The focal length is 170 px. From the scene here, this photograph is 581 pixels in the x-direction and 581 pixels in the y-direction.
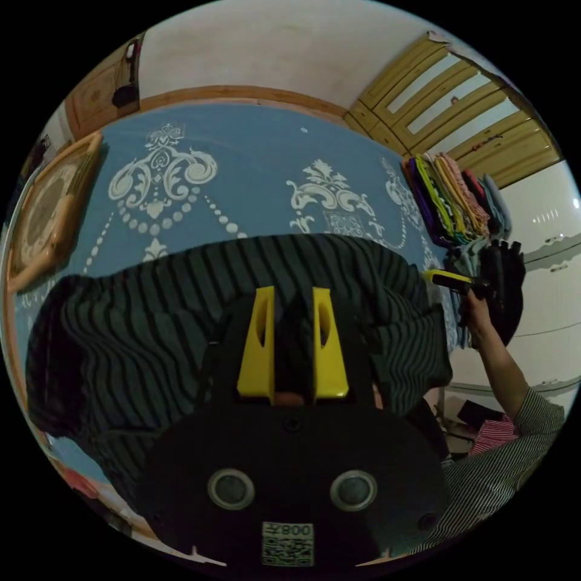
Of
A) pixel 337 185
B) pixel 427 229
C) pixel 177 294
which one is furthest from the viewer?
pixel 427 229

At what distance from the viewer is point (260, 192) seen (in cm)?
30.8

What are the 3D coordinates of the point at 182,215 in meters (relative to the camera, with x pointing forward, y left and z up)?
(0.249, 0.197, 0.145)

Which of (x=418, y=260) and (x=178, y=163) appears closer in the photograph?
(x=178, y=163)

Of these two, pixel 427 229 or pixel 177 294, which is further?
pixel 427 229

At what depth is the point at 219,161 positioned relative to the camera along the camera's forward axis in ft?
0.925

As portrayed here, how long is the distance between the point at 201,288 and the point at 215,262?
44 millimetres

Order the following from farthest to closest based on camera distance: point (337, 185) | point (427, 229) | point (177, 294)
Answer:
point (427, 229) → point (337, 185) → point (177, 294)

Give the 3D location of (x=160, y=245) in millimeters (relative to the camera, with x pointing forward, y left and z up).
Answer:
(231, 224, 86)

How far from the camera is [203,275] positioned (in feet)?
0.769

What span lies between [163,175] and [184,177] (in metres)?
0.051

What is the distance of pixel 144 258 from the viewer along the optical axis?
217mm

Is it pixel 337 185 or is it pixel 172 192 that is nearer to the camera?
pixel 172 192

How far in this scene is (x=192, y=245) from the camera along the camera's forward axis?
25.2cm

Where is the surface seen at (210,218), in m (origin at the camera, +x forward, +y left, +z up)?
(0.267, 0.147, 0.139)

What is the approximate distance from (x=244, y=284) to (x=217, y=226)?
0.125 metres

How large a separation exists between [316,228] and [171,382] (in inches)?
15.08

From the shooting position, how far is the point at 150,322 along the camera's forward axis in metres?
0.196

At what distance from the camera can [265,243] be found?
27.6 centimetres

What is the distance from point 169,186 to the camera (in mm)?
240

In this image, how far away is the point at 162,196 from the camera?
23.4 cm

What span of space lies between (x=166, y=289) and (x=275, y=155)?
1.275 feet

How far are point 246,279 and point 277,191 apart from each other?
0.698ft
